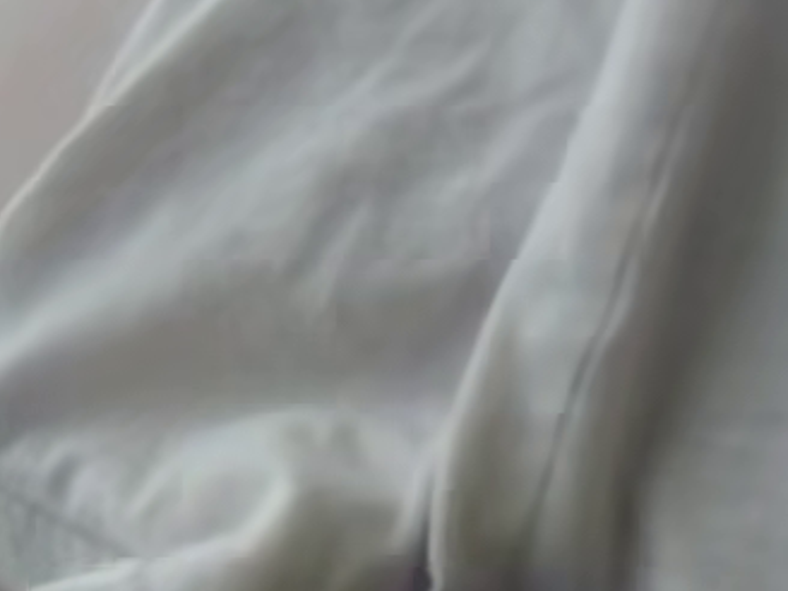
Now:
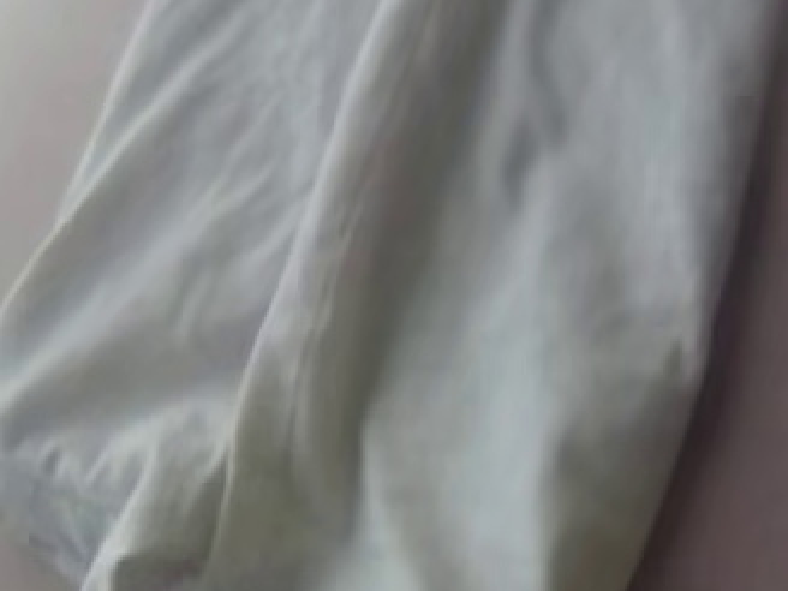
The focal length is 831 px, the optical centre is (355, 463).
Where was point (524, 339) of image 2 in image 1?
out of view
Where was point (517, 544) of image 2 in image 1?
out of view
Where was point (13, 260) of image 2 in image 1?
[16, 159]
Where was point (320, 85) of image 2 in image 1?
out of view
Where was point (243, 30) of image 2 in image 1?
out of view
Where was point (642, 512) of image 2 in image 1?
out of view
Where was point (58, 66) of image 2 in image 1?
out of view
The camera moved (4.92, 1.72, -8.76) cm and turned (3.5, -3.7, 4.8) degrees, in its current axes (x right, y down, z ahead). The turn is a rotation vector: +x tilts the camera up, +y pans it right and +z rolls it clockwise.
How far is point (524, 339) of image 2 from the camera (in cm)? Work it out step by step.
Match in image 1: out of view, so can't triangulate
Depth by eye ~ 17.7 cm
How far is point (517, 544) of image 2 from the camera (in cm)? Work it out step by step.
Match in image 1: out of view, so can't triangulate
Depth by eye ~ 16.0 cm
